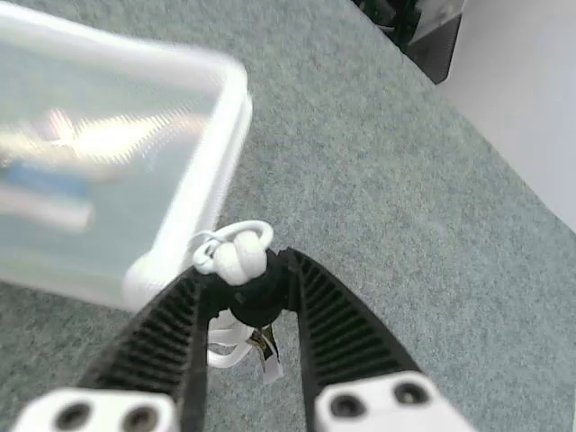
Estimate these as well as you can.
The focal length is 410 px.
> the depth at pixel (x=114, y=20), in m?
0.256m
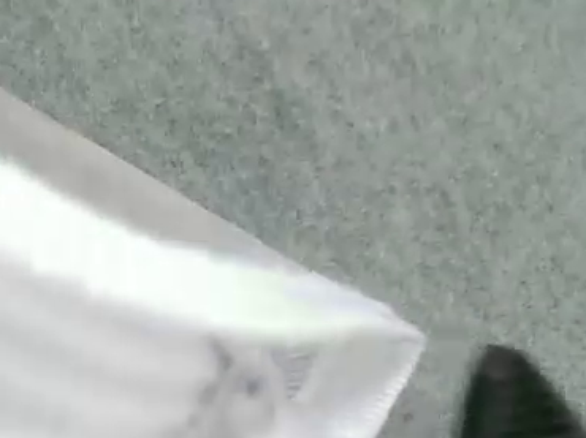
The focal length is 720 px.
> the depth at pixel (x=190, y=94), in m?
0.293m
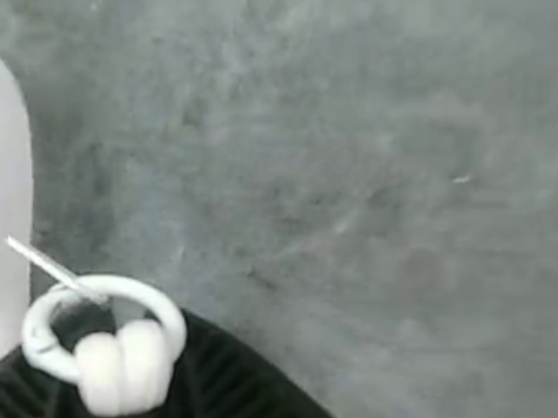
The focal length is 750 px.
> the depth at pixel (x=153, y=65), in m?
0.139m
